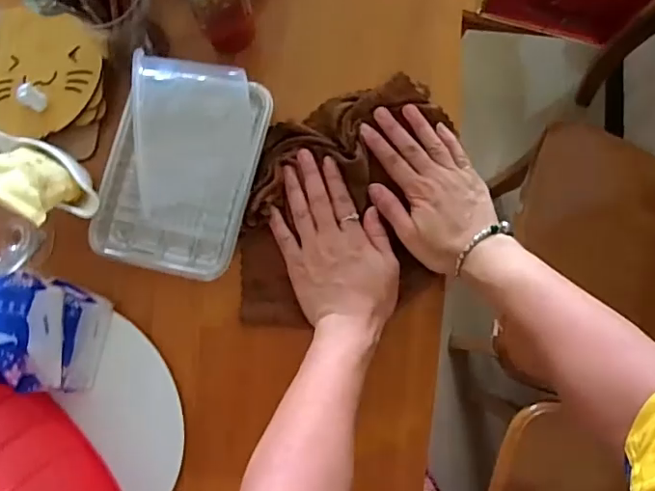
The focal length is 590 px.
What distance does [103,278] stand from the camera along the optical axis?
1.838 feet

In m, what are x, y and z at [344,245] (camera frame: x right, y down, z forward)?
(0.015, 0.000, 0.531)

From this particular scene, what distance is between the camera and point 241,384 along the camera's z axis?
0.543 m

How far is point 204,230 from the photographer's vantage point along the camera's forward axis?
54.3 centimetres

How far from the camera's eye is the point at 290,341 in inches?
21.48

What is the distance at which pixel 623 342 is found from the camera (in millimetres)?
371

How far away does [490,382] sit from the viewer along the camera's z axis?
1.274m

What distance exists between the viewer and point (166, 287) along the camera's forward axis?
55.9 centimetres

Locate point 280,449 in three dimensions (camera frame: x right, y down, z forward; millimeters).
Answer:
(-31, 129, 360)

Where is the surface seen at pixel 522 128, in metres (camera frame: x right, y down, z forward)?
(0.557, -0.354, 1.637)

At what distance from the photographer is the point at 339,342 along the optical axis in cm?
47.0

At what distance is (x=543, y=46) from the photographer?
1.497 m
